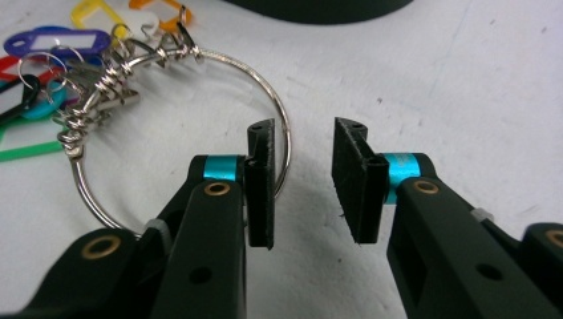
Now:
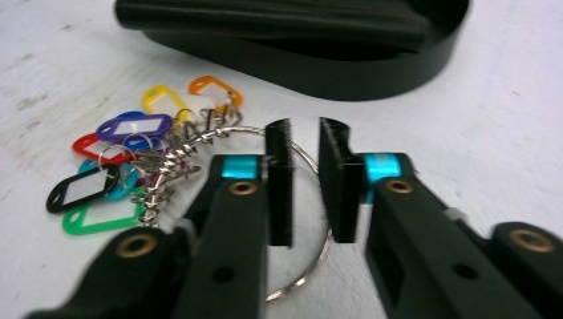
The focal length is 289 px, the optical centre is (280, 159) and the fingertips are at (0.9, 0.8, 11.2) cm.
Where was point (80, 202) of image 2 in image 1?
out of view
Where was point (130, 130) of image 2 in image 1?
[54, 46]
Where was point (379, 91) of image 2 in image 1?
[349, 15]
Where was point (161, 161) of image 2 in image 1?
[98, 76]
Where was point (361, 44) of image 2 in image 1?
out of view
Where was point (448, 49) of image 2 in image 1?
out of view
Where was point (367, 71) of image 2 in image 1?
out of view
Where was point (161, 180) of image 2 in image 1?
[92, 101]
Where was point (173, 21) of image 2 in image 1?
out of view
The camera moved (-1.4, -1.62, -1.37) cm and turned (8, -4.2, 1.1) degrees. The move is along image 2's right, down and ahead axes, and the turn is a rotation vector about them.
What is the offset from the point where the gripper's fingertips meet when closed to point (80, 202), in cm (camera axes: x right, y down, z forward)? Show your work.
In image 1: out of view, so can't triangulate
Depth by eye ≈ 14.8 cm
Right of the camera ≈ -10.4 cm
Down from the camera ≈ 2.2 cm
From the fingertips = (right, down, depth) - fingertips = (-10.4, 2.2, 14.8) - (0.9, 0.8, 11.2) = (-11.3, 1.4, 3.6) cm
Between the fingers? no
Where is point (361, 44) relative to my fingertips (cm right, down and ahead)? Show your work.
In image 1: out of view, so can't triangulate
Depth by eye ≈ 16.1 cm
Right of the camera = (x - centre x) · depth / focal length = (361 - 280) · 16.1 / 289 = 4.5 cm
Down from the camera = (y - centre y) · depth / focal length = (44 - 159) · 16.1 / 289 = -6.4 cm
From the fingertips = (right, down, depth) - fingertips = (4.5, -6.4, 16.1) - (0.9, 0.8, 11.2) = (3.6, -7.2, 4.9) cm
Between the fingers? no
